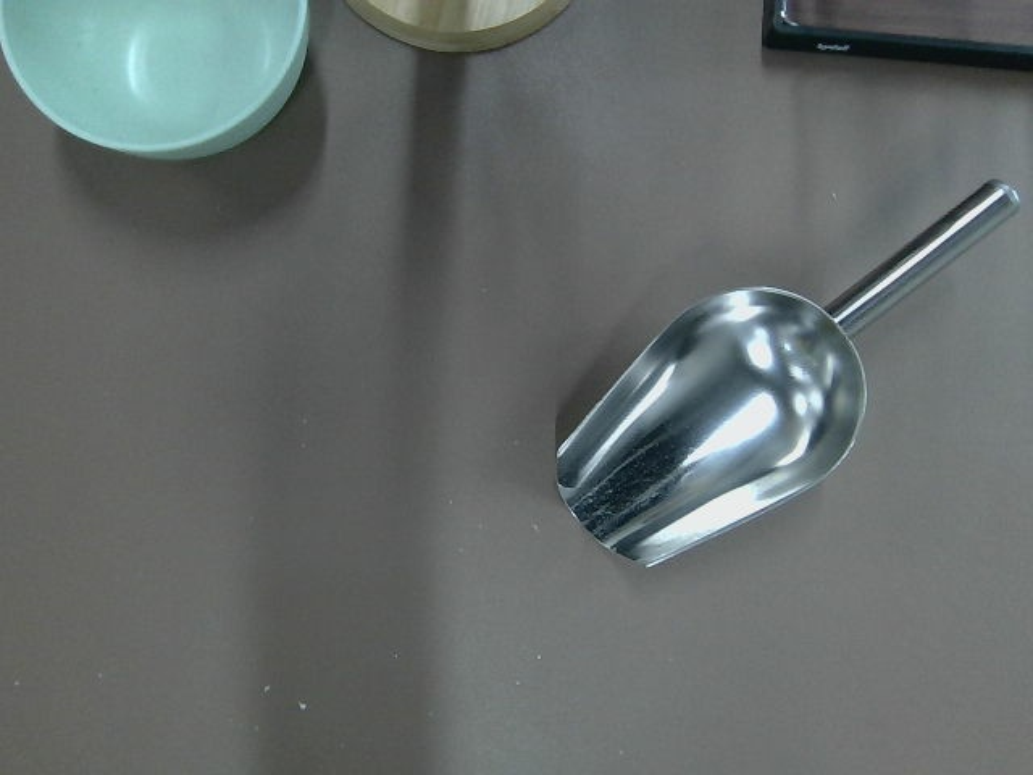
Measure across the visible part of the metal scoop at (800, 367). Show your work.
Physical span: about 8.3 cm
Edges: (759, 288), (846, 452)
Apparent span = sqrt((846 - 759)^2 + (452 - 288)^2) = 186 px
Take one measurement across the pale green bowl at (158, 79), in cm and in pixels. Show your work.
Physical span: about 11.8 cm
Edges: (16, 79), (297, 79)
Apparent span = 297 - 16 = 281 px
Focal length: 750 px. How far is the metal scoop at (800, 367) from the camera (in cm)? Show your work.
Distance from the camera = focal length * physical span / apparent span = 750 * 8.3 / 186 = 33.5 cm
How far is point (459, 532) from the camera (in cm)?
37.0
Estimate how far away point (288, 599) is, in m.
0.367
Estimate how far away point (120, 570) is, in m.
0.367
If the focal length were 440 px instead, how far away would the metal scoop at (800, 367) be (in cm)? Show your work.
Distance from the camera = focal length * physical span / apparent span = 440 * 8.3 / 186 = 19.6 cm
